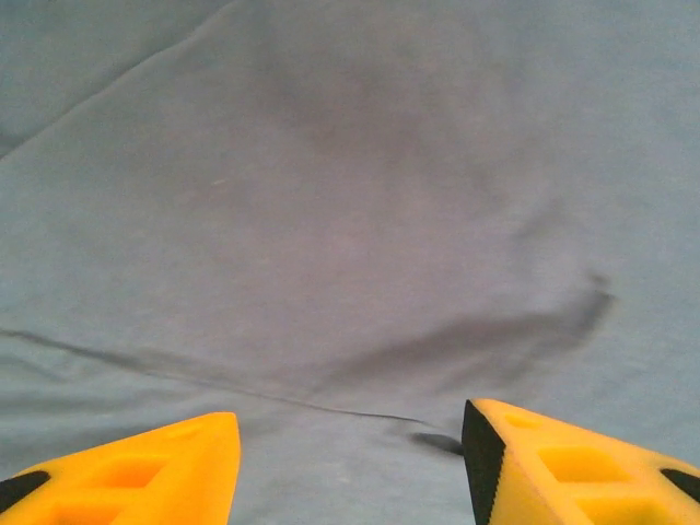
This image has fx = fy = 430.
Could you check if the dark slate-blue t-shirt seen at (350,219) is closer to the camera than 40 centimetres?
yes
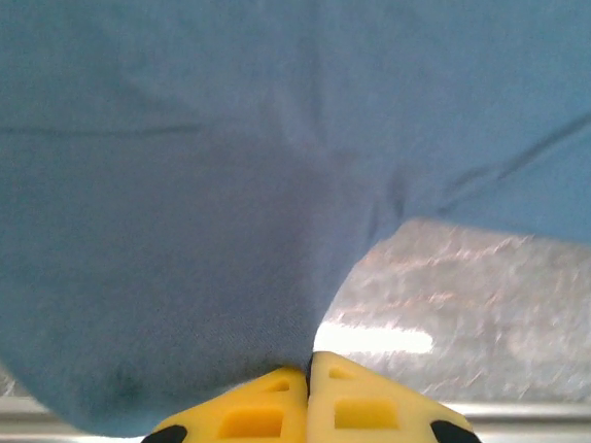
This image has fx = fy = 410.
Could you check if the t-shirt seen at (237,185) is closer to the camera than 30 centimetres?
yes
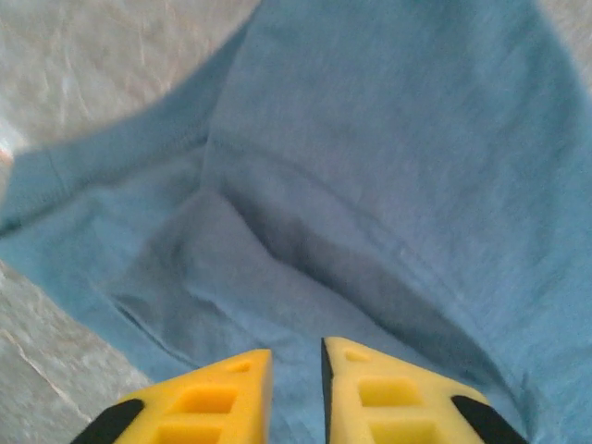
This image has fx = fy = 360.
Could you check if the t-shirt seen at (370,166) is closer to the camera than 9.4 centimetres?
no
